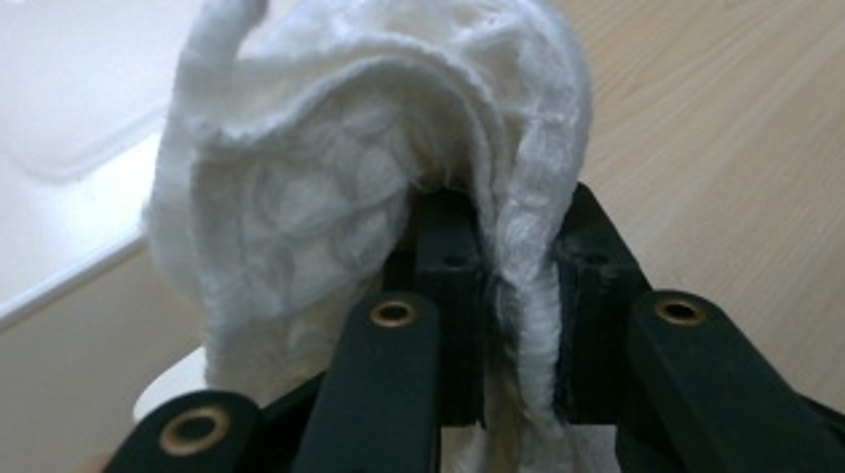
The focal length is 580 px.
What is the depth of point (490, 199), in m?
0.089
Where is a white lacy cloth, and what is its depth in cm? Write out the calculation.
Location: (410, 92)
Endpoints: (152, 201), (578, 164)
Span in pixels = sqrt((578 - 152)^2 + (201 - 164)^2) = 428 px
Physical span: about 6.3 cm
Distance = focal length * physical span / span in pixels = 580 * 6.3 / 428 = 8.5 cm
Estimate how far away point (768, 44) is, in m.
0.311
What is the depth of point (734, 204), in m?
0.250
